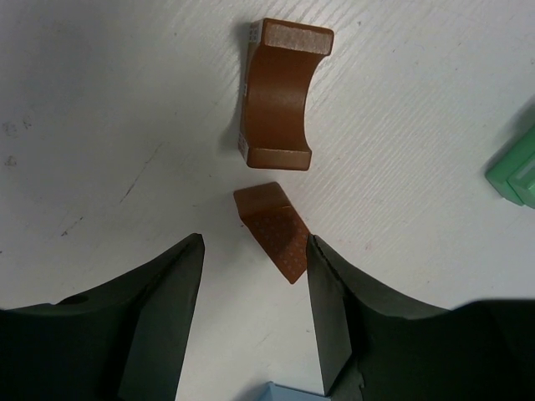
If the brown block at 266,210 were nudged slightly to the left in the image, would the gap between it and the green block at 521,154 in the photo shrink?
no
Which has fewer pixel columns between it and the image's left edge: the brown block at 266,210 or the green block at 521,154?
the brown block
